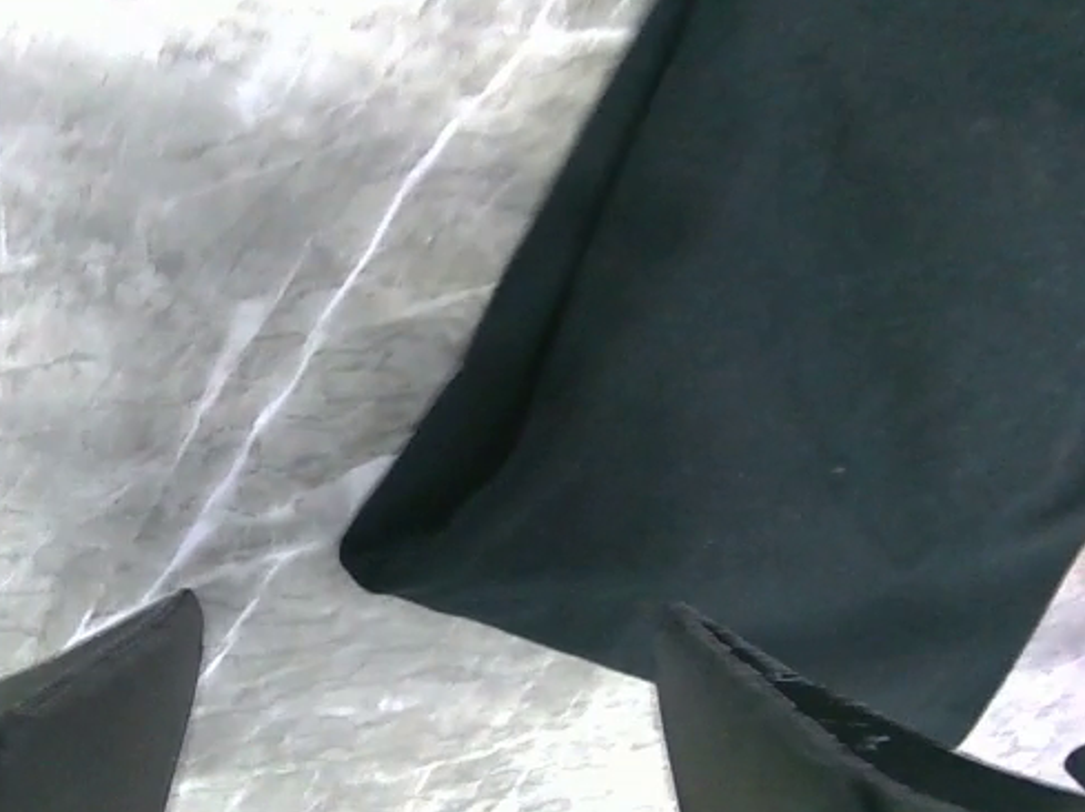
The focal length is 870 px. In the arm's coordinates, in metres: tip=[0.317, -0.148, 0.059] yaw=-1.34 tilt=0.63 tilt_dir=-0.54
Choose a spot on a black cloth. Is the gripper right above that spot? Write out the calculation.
Black cloth: pixel (815, 373)
Spot straight below the gripper: (334, 514)
Error right in the picture ≈ 0.127 m
Error up in the picture ≈ 0.019 m
Picture right, in the arm's axes = (cos(yaw), sin(yaw)) = (cos(-1.34), sin(-1.34)) = (0.229, -0.973)
Picture up, in the arm's axes = (-sin(yaw), cos(yaw)) = (0.973, 0.229)
Move = error right · picture right + error up · picture up = 0.127 · (0.229, -0.973) + 0.019 · (0.973, 0.229) = (0.048, -0.119) m
New position = tip + move = (0.317, -0.148) + (0.048, -0.119) = (0.365, -0.267) m
Length of the move = √(0.048² + (-0.119)²) = 0.128 m
Lined up (within 0.02 m)? 0.128 ≥ 0.02, so no
